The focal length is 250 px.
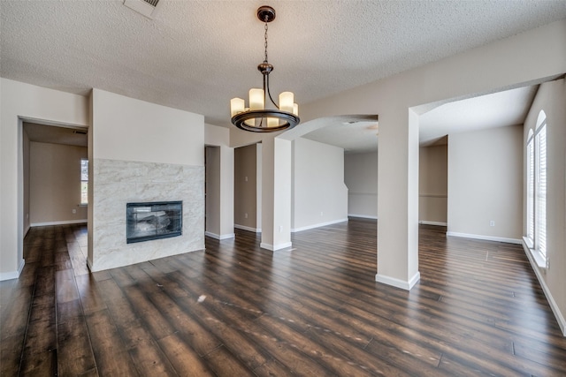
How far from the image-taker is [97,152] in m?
3.74

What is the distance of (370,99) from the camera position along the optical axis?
339cm

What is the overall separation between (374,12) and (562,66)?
5.47 ft

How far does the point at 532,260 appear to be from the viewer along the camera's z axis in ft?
12.5

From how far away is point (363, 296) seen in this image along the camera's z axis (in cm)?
287

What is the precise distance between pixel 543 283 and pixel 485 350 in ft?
6.43

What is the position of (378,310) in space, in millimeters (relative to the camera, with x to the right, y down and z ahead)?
(990, 1259, 2547)

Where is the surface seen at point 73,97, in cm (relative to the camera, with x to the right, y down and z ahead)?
(-328, -143, 387)

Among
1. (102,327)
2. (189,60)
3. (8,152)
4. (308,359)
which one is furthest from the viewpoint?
(8,152)

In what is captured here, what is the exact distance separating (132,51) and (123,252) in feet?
9.81

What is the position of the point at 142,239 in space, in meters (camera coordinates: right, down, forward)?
(-2.37, 0.87, 4.18)

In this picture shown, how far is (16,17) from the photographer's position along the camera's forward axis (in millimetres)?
2123

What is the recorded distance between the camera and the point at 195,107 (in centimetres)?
449

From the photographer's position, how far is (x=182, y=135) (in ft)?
15.5

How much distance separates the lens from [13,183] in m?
3.42

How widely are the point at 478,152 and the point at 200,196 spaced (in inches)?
257

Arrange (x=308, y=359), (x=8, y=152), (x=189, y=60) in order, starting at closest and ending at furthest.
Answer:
(x=308, y=359), (x=189, y=60), (x=8, y=152)

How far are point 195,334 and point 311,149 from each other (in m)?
6.21

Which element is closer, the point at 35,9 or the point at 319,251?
the point at 35,9

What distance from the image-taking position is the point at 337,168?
8.73 meters

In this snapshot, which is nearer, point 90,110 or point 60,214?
point 90,110

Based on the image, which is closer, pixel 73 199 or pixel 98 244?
pixel 98 244

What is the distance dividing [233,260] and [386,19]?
3859 millimetres
